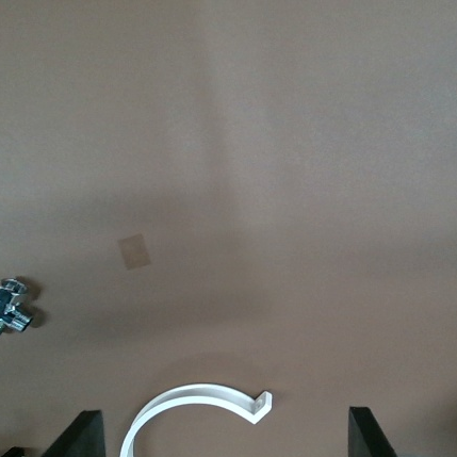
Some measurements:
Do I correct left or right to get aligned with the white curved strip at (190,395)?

left

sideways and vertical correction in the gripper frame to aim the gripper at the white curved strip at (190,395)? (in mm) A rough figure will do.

53 left / 91 down

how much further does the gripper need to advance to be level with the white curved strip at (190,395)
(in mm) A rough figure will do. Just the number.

231

